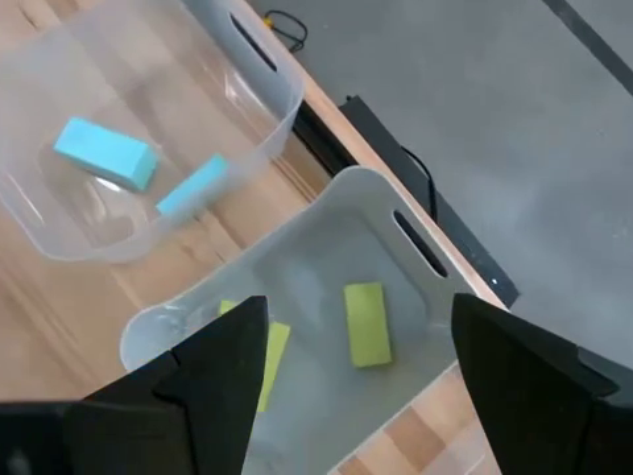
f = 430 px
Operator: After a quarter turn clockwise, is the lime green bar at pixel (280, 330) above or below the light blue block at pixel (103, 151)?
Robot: below
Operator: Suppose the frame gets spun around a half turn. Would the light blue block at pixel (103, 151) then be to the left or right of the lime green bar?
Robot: right
